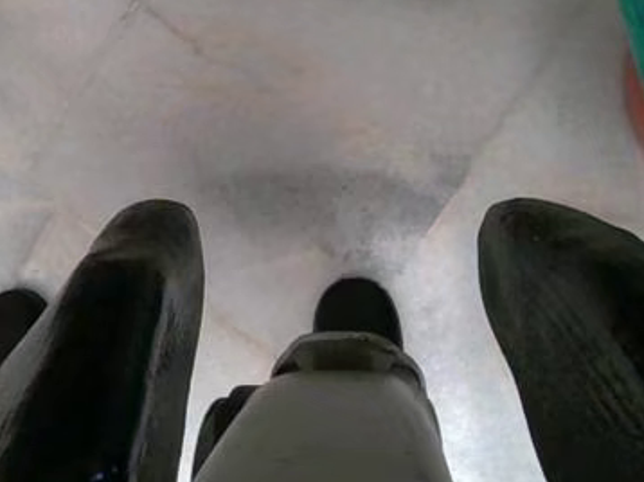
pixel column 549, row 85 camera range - 60.5 cm
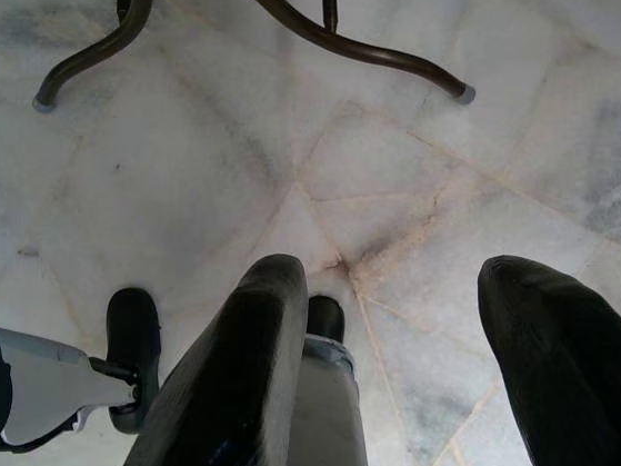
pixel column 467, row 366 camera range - 60.9 cm
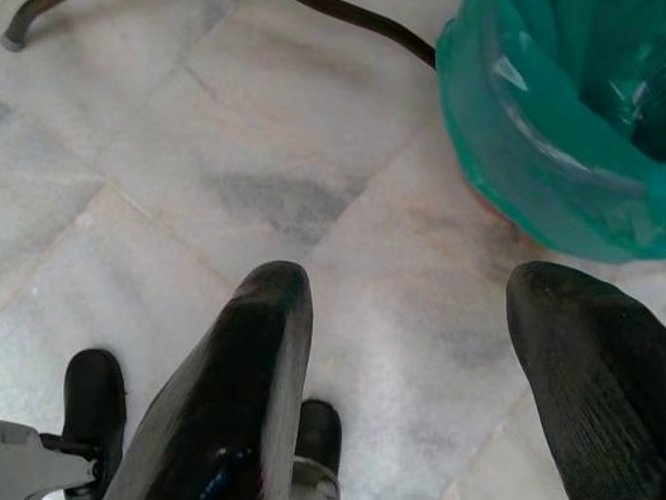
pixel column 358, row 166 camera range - 69.3 cm
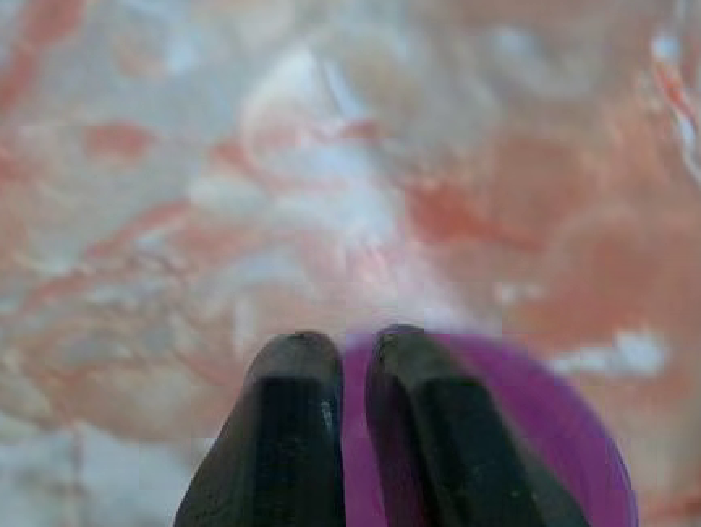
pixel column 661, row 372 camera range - 22.0 cm
